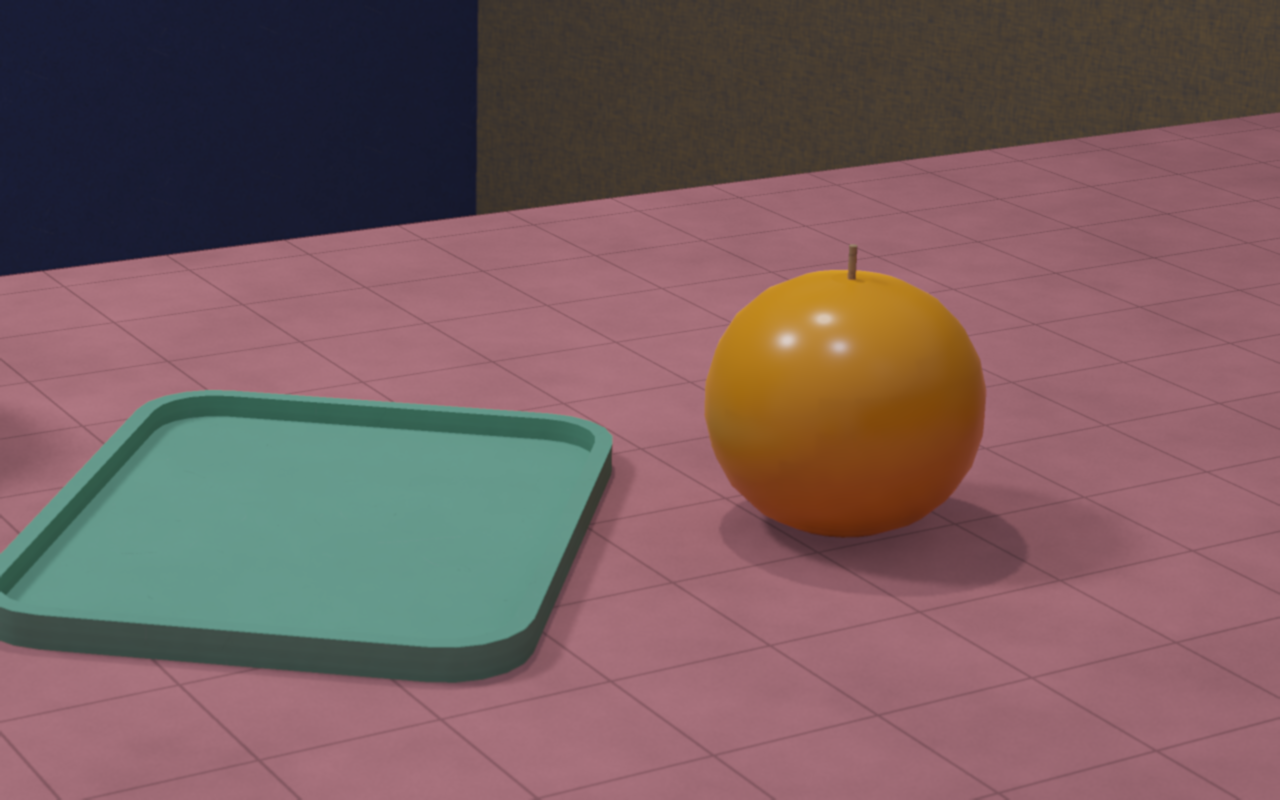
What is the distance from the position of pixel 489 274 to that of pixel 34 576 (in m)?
0.341

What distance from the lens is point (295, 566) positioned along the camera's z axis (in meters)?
0.829

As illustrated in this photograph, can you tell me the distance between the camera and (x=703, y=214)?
1.216 m

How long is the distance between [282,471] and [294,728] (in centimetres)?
17.9

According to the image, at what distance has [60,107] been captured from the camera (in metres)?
3.606

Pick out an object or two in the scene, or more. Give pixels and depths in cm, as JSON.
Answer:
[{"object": "tray", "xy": [311, 537], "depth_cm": 85.1}]

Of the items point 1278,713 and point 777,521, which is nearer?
point 1278,713

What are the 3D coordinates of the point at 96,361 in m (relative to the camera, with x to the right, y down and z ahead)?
(-0.189, -0.013, 1.010)

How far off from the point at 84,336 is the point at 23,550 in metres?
0.231

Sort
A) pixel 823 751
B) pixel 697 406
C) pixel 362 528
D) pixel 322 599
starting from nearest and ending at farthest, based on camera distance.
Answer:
pixel 823 751 < pixel 322 599 < pixel 362 528 < pixel 697 406

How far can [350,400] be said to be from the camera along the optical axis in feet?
3.105

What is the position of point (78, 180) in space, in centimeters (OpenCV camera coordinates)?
(-70.6, -27.6, 365.6)

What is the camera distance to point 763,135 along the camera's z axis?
3901 mm

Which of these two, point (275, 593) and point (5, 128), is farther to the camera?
point (5, 128)

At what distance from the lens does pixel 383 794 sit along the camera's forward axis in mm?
702

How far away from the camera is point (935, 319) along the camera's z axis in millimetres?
846

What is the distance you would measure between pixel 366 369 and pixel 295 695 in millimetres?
270

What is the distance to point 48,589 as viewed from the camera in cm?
80.9
